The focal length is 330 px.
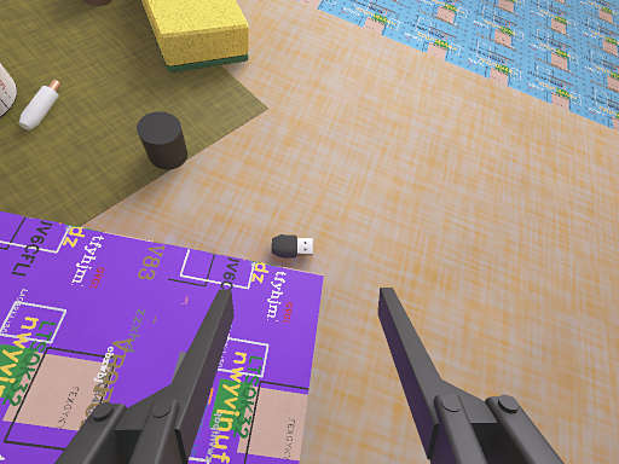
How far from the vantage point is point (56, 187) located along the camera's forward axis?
0.748 ft

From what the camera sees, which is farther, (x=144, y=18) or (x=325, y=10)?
(x=325, y=10)

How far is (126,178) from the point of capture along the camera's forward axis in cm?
24.0

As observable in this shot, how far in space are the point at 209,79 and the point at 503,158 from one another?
0.287 m

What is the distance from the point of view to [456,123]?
327 mm

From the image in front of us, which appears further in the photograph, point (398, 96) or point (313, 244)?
point (398, 96)

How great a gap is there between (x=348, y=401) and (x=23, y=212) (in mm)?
247

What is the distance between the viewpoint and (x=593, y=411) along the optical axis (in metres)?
0.234

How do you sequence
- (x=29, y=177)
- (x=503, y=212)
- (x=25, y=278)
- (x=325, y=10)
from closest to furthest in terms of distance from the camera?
(x=25, y=278) → (x=29, y=177) → (x=503, y=212) → (x=325, y=10)

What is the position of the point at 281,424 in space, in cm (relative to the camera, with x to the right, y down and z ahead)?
(-1.6, 10.9, 18.4)

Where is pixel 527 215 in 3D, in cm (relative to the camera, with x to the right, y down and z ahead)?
(19.8, -1.5, 29.6)

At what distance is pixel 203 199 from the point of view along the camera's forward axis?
0.245 metres

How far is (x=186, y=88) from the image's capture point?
0.283 meters

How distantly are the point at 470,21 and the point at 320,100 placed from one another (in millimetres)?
1794

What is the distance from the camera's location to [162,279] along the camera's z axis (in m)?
0.204

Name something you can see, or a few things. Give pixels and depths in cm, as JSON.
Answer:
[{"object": "book", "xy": [138, 334], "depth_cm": 19.0}, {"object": "cap", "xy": [162, 139], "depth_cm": 22.3}, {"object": "USB stick", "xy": [291, 245], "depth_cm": 23.2}, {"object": "plug", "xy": [39, 105], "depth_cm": 24.0}, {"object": "sponge", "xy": [198, 33], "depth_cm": 26.5}]

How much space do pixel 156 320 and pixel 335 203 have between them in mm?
152

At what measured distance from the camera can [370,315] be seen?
0.763 feet
